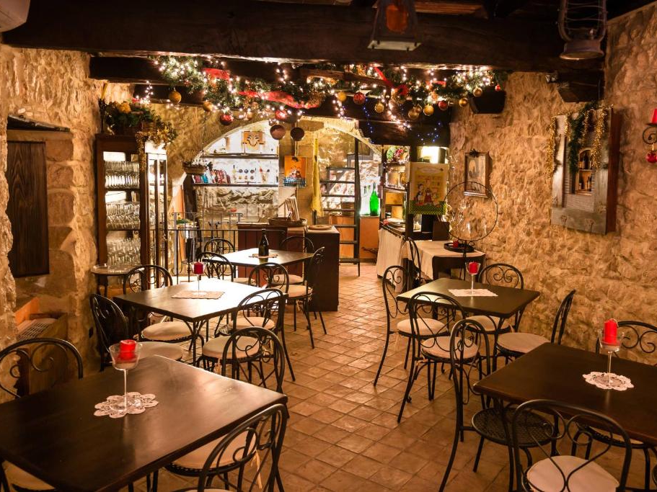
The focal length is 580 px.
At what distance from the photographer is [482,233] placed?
6.28 m

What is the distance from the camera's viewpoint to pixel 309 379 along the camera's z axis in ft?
15.0

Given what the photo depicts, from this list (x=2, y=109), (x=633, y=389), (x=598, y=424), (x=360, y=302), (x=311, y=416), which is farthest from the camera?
(x=360, y=302)

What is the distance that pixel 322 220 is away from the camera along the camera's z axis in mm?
10467

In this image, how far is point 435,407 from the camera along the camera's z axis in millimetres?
4049

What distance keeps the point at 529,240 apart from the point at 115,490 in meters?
4.35

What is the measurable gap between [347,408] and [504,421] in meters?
1.83

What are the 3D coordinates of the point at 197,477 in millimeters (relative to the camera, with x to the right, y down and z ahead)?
(-714, 1265, 3173)

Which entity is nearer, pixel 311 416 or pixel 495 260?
pixel 311 416

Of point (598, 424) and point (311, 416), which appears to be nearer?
point (598, 424)

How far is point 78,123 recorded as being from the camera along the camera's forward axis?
4.77m

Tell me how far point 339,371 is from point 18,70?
3144mm

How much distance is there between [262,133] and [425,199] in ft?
14.7

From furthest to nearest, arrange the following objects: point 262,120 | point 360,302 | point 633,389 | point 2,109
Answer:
point 262,120 → point 360,302 → point 2,109 → point 633,389

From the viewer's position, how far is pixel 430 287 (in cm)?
453

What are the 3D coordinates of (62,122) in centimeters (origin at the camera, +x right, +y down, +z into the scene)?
(-203, -95, 447)

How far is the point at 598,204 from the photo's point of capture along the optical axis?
415 centimetres

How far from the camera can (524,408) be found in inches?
83.8

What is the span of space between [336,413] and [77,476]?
7.64 ft

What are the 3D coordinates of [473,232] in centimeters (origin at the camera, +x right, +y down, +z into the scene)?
(165, -16, 655)

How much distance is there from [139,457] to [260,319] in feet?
8.68

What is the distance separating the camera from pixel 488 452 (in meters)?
3.39

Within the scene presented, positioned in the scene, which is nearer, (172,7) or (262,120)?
(172,7)
